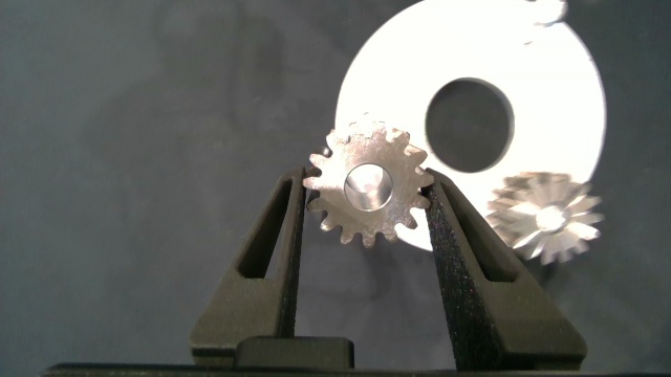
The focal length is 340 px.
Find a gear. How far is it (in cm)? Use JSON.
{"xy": [541, 218], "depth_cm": 15.4}
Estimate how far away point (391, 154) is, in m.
0.106
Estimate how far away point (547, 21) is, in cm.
14.7
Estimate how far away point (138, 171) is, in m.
0.190
